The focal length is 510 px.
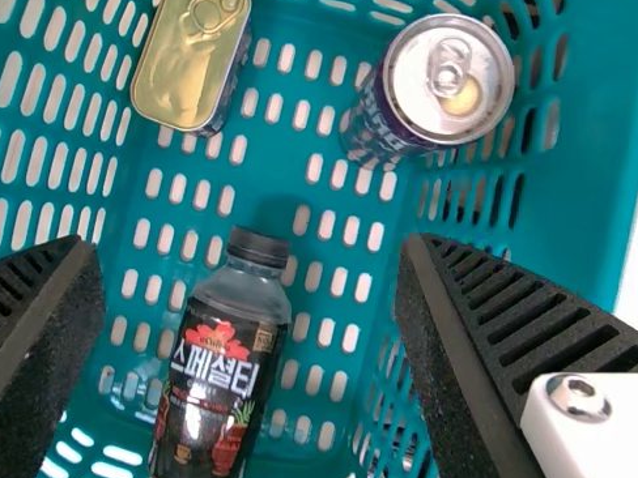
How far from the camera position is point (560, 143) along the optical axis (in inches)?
7.95

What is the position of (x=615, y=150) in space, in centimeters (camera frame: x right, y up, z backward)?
(9.8, 2.9, -17.3)

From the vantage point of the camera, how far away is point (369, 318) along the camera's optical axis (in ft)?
1.225

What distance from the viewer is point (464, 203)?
0.276 m

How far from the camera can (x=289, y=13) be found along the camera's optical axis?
351 millimetres

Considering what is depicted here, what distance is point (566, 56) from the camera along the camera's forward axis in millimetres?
208

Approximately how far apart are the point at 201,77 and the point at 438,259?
0.243 meters

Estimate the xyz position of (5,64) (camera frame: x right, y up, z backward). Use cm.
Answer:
(-13.8, 7.7, -21.0)

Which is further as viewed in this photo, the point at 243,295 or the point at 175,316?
the point at 175,316

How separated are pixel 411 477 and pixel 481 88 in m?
0.188

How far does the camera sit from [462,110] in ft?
0.709

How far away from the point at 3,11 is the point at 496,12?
0.237 metres

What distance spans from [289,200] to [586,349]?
0.289 meters

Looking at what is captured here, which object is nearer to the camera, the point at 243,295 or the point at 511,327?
the point at 511,327

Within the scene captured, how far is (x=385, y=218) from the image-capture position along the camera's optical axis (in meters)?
0.369

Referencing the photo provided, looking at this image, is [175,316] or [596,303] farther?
[175,316]

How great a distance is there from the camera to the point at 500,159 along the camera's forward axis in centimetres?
24.8
